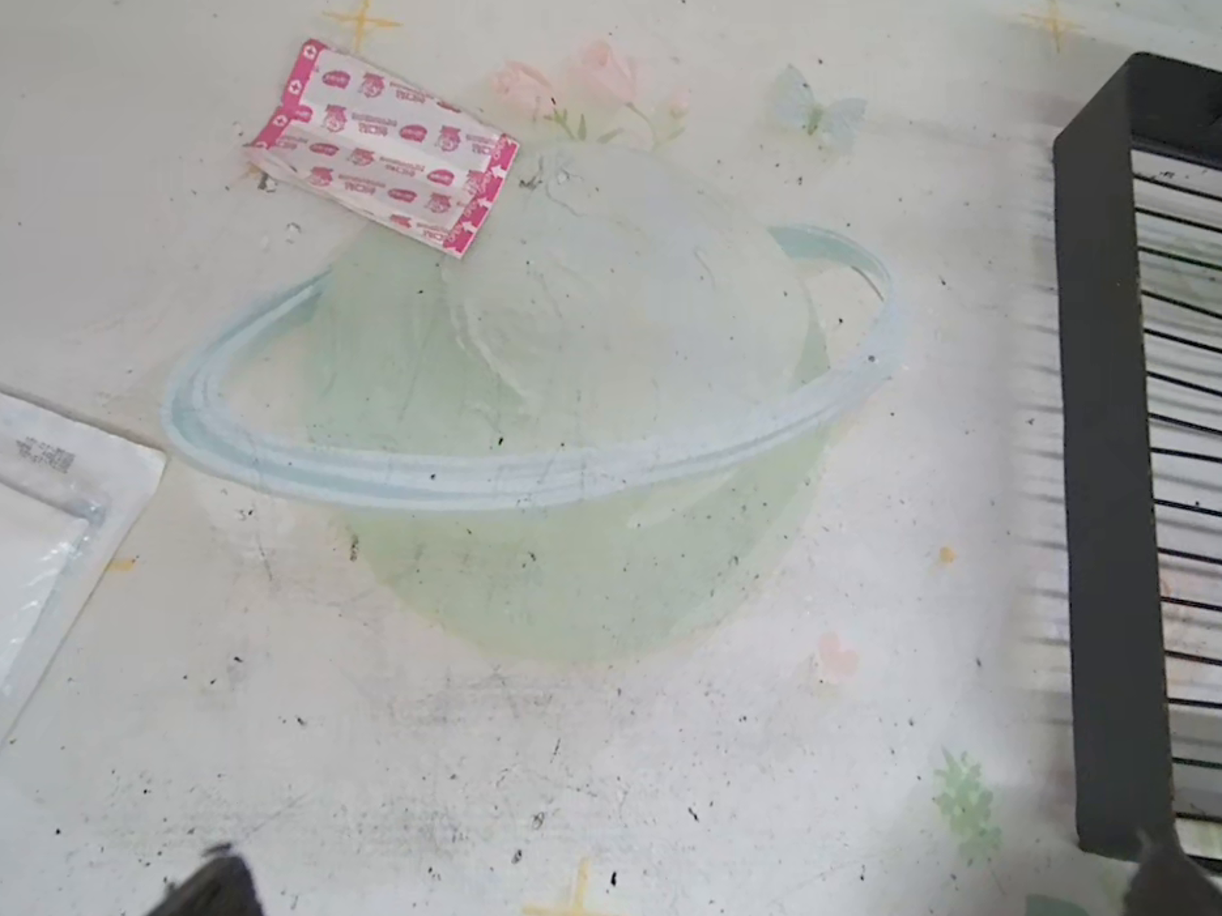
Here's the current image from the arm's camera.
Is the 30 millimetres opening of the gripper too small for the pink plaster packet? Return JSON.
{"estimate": true}

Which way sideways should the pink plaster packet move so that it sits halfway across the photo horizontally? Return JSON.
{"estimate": "right"}

